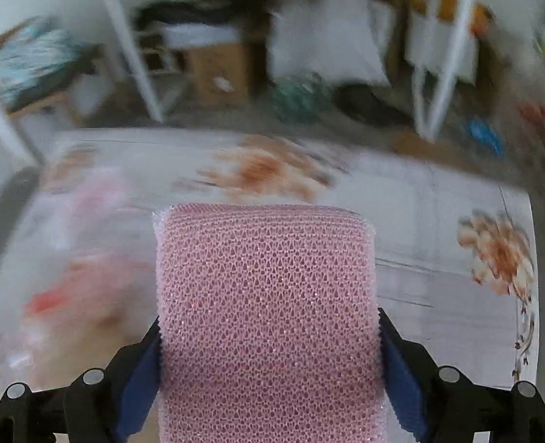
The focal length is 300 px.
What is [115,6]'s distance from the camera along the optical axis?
756mm

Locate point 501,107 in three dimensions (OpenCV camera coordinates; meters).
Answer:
(1.003, -0.524, 0.963)

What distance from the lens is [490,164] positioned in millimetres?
956

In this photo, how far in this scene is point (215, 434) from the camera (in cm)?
7.6

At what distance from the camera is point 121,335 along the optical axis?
22.9 cm

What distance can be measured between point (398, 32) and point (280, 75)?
62.2 centimetres

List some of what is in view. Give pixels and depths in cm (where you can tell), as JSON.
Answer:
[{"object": "pink foam net sleeve", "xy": [269, 336]}, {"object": "table", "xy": [441, 250], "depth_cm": 25.7}]

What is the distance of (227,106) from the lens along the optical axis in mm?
1224

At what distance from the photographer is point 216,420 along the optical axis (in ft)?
0.26

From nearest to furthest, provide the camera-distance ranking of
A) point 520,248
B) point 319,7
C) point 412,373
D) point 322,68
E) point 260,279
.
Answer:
point 412,373 → point 260,279 → point 520,248 → point 319,7 → point 322,68

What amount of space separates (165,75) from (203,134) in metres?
1.46

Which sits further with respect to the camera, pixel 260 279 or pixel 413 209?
pixel 413 209

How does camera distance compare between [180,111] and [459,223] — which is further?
[180,111]

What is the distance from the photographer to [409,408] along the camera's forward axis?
64 mm

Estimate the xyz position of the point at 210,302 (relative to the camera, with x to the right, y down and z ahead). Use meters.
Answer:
(-0.020, 0.025, 0.090)

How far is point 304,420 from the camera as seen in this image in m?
0.08

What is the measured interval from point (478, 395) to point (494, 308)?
0.742ft
